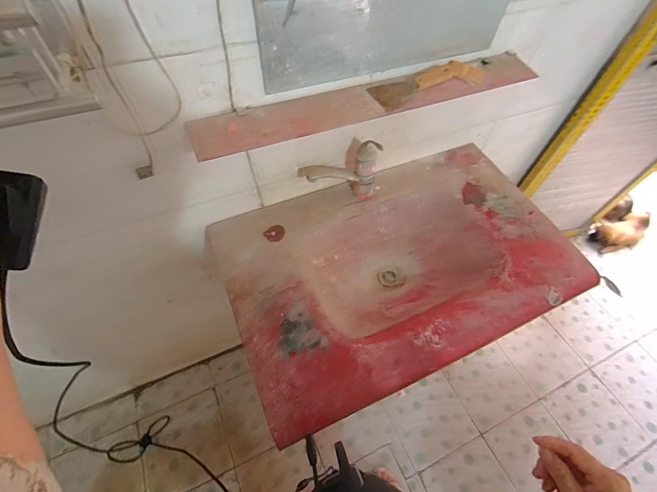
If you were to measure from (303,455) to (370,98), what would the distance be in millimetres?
1174

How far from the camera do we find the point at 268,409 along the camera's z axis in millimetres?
550

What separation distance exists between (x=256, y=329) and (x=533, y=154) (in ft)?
3.76

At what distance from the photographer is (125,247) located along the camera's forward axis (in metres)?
1.20

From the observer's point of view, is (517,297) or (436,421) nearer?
(517,297)

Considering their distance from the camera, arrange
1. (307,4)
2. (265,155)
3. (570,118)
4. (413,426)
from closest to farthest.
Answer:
(307,4)
(265,155)
(570,118)
(413,426)

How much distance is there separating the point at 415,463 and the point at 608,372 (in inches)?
37.81

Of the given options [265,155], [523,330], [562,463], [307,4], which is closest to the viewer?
[562,463]

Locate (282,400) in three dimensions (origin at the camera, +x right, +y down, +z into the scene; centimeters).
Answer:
(-8.2, 27.3, 55.7)

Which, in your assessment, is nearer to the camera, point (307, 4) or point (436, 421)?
point (307, 4)

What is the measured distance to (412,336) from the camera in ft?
2.10

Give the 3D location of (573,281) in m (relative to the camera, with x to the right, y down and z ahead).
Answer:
(0.558, 0.080, 0.719)

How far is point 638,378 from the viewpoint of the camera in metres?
1.37

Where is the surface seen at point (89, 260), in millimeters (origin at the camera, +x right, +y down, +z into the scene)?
(-832, 50, 1103)

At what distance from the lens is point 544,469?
37.7cm

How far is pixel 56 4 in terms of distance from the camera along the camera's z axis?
373 millimetres

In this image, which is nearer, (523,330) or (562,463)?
(562,463)

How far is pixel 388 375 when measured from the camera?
0.60 m

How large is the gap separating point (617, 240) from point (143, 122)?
225.4cm

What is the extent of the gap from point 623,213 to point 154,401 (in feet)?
8.55

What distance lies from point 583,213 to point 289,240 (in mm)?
1604

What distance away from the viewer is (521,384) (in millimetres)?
1359

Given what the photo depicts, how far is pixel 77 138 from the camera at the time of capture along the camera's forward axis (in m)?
1.08
